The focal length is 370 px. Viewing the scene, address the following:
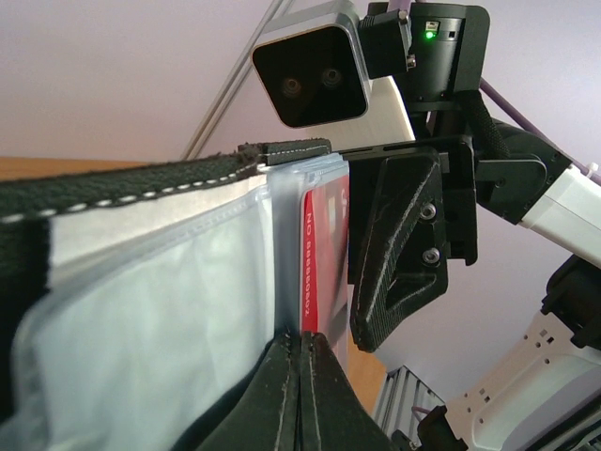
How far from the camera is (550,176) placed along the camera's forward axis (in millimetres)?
253

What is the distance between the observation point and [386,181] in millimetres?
151

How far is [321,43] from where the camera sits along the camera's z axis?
144 millimetres

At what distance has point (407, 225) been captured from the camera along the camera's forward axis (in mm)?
136

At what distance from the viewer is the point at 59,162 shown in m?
0.65

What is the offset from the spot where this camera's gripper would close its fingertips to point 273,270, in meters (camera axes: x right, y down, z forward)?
(-0.007, -0.021, 0.005)

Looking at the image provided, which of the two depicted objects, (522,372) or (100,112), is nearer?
(522,372)

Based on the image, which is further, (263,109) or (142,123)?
(263,109)

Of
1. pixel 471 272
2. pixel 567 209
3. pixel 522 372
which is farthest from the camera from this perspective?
pixel 471 272

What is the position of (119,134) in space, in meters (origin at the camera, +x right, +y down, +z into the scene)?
(-0.357, -0.177, 0.734)

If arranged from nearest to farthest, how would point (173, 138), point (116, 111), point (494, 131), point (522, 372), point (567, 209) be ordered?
point (494, 131) < point (567, 209) < point (522, 372) < point (116, 111) < point (173, 138)

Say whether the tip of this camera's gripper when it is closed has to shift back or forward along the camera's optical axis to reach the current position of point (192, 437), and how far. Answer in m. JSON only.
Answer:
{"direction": "back", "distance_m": 0.021}

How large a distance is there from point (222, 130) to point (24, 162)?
434mm

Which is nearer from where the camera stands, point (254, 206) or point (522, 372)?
point (254, 206)

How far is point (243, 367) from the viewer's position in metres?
0.09

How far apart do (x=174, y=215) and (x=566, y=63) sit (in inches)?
31.44

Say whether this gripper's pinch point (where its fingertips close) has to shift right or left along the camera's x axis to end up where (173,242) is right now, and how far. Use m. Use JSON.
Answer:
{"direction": "left", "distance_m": 0.025}

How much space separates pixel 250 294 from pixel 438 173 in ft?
0.33

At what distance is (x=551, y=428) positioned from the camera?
71.9 cm

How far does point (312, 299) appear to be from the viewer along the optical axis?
0.346 feet

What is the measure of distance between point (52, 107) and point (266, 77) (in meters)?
0.58

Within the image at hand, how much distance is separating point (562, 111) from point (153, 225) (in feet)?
2.59

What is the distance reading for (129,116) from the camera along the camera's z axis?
28.30 inches

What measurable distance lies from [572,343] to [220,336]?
17.37 inches

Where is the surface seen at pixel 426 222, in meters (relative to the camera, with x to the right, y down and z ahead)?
(0.055, 0.000, 0.156)

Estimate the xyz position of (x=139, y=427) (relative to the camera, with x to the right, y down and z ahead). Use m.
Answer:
(-0.028, 0.036, 0.065)

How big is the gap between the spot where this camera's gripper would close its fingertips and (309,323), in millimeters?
9
